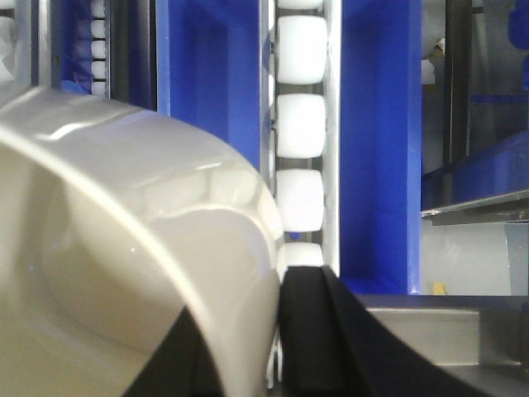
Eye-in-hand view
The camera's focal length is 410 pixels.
Looking at the white block near x=302, y=116, how wide is it in millimeters?
Somewhere near 23 mm.

How far is the white block near x=302, y=116 from where the picture was taken in millimeters?
It's roughly 198 mm from the lens.

